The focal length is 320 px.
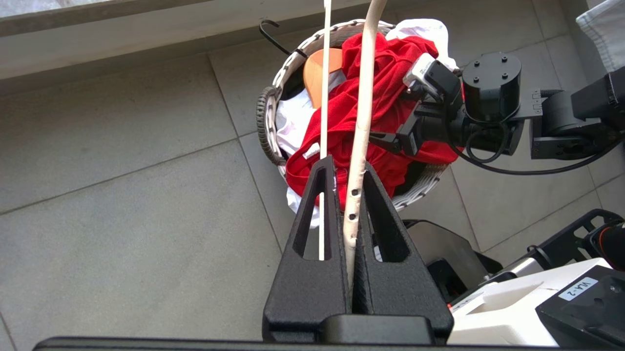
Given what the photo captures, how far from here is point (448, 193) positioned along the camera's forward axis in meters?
1.02

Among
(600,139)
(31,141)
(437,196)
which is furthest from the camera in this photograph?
(437,196)

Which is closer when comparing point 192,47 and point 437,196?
point 192,47

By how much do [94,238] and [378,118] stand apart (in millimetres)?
700

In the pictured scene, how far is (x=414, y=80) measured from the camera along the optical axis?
0.41 m

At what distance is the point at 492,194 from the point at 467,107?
80.0 centimetres

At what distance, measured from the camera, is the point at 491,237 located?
106.7cm

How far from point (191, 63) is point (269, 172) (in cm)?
34.5

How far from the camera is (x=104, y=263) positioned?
2.436ft

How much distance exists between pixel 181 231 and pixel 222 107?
1.105ft

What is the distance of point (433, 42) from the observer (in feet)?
1.87

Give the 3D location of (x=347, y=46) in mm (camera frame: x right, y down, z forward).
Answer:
(57, -232, 556)

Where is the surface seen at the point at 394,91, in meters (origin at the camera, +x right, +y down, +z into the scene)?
(0.128, -0.140, 0.513)

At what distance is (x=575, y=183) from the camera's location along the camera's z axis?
119.4cm

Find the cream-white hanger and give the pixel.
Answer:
[364,97]

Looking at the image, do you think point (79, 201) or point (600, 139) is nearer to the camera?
point (600, 139)

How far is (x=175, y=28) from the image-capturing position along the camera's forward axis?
0.68m

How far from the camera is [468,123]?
0.41 m
